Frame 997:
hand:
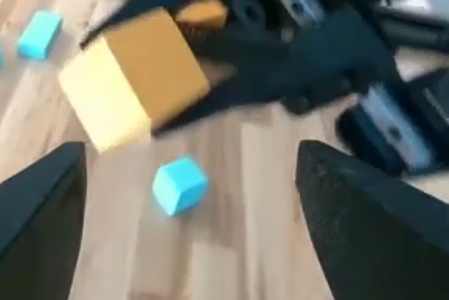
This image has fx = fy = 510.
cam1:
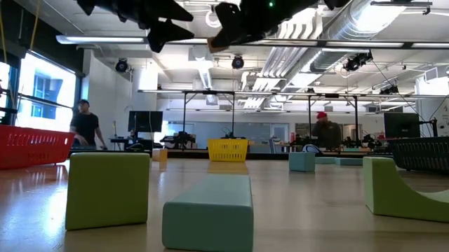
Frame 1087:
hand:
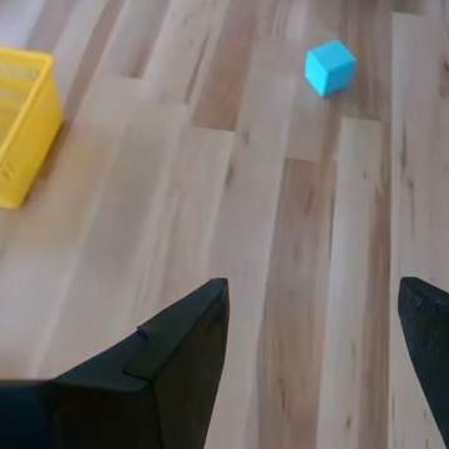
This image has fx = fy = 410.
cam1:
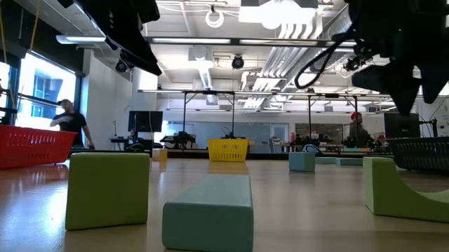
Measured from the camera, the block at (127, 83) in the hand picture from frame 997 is 141 mm away.
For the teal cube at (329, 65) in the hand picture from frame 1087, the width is 47 mm.
